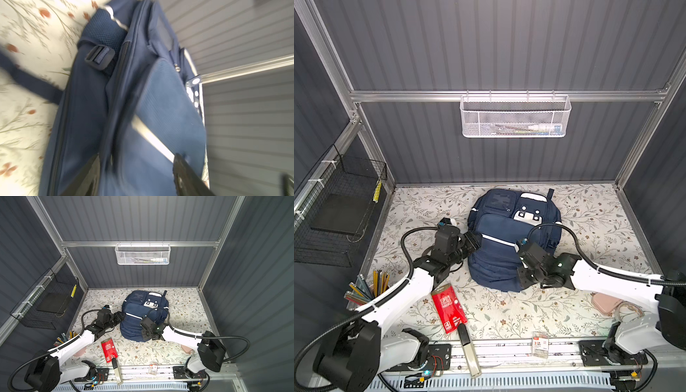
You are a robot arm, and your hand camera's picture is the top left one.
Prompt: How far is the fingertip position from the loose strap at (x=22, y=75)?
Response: About 7.1 in.

